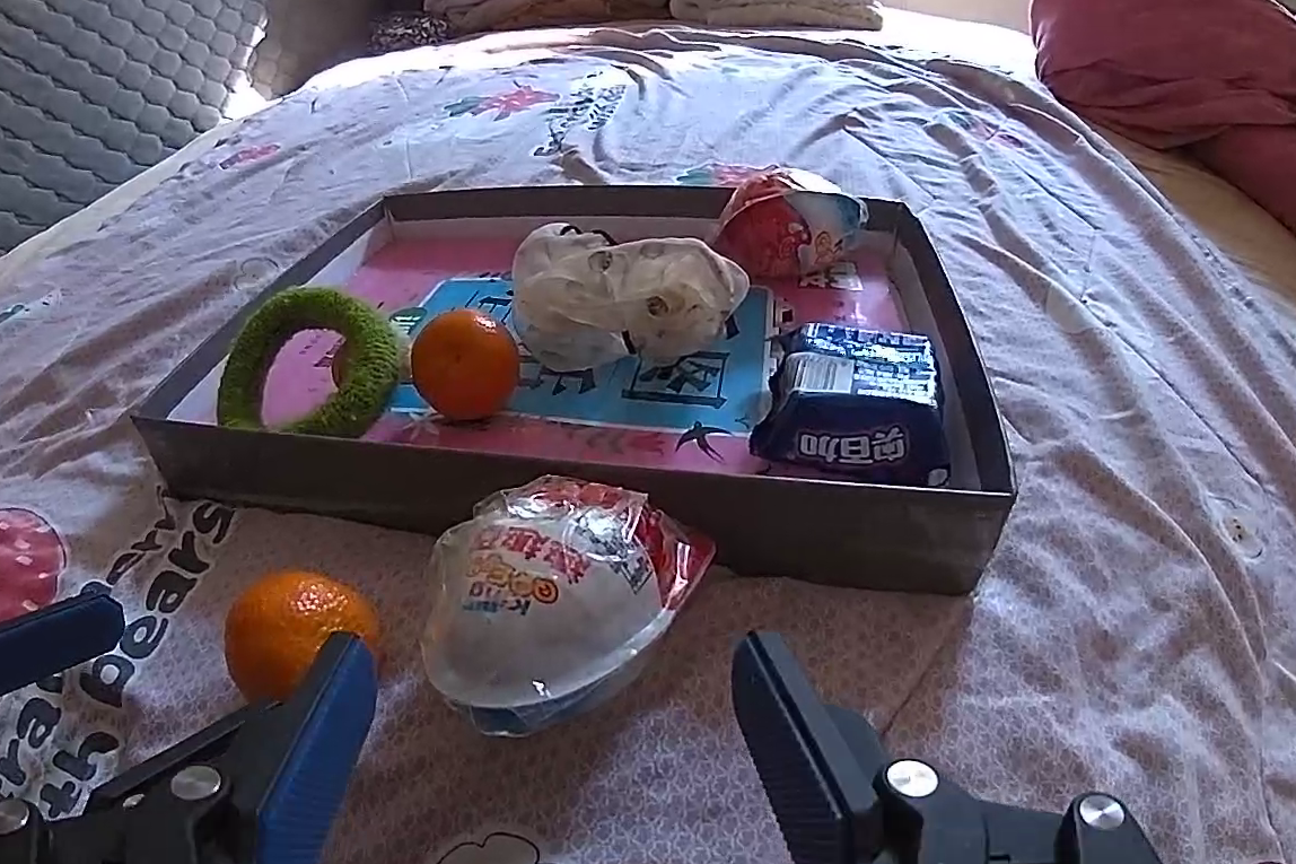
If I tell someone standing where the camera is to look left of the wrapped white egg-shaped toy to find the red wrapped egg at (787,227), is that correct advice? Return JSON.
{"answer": "no"}
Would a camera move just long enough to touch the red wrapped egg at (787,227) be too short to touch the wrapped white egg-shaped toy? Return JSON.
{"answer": "no"}
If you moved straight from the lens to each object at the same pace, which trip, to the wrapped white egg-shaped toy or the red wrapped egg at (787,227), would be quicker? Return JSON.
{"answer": "the wrapped white egg-shaped toy"}
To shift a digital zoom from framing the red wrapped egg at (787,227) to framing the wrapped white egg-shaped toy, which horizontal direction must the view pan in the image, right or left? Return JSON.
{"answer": "left"}
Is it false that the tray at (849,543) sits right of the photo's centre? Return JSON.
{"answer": "no"}
